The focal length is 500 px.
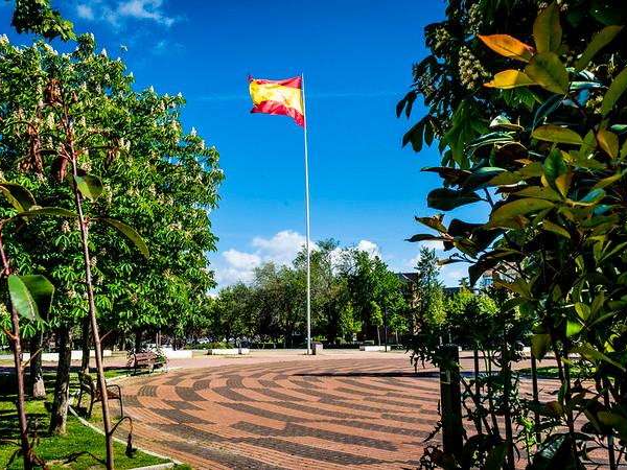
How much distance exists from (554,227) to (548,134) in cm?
21

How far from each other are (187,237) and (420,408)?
729 cm

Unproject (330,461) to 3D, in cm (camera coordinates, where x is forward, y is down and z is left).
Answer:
(785, 357, -27)

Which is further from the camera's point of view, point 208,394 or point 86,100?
point 208,394

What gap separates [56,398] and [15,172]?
4.25m

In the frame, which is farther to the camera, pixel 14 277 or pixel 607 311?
pixel 607 311

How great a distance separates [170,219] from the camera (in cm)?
1073

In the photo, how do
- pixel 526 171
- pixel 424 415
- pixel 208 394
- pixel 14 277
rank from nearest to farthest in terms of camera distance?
pixel 14 277
pixel 526 171
pixel 424 415
pixel 208 394

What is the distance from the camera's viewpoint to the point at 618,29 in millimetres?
850

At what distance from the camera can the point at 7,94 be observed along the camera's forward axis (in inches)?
406

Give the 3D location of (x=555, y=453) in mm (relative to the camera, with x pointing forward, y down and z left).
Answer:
(1168, 509, -561)

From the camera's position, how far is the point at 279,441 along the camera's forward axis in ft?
30.5

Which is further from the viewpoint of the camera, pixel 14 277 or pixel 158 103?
pixel 158 103

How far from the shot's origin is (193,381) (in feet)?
65.4

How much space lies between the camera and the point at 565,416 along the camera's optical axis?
124 cm

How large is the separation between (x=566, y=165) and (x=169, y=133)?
16.2 meters

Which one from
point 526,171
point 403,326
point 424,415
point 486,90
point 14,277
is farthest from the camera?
point 403,326

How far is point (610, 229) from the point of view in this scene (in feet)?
3.47

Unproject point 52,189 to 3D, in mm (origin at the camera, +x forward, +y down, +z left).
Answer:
(7905, -729, 4187)

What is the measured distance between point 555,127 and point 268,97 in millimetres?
28427

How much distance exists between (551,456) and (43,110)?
10.3 m

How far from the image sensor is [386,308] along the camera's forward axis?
57691 mm

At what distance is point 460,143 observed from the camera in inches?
98.3
